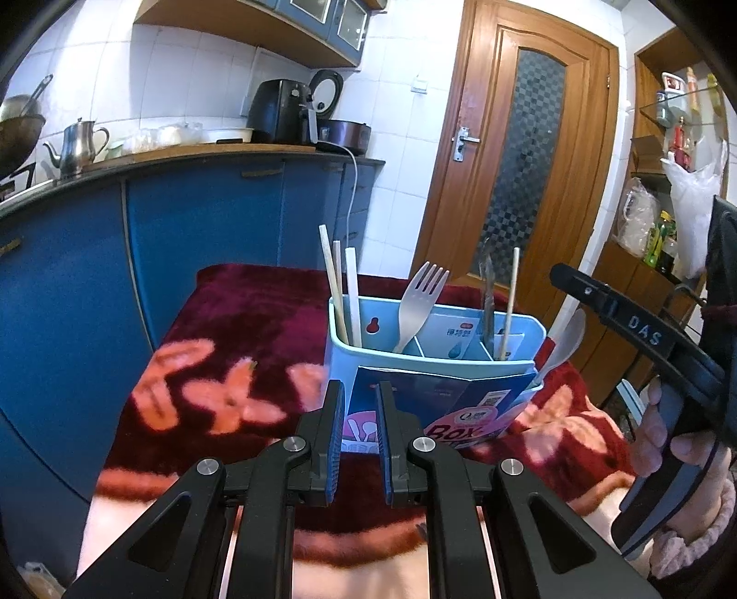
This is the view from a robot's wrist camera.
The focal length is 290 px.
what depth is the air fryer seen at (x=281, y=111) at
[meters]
0.805m
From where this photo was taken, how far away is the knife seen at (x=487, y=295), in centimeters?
21.0cm
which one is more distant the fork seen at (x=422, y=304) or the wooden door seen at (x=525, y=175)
the wooden door
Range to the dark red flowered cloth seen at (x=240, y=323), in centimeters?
32.9cm
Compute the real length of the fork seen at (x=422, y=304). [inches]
2.4in
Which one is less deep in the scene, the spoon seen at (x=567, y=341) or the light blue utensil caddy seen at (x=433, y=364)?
the light blue utensil caddy
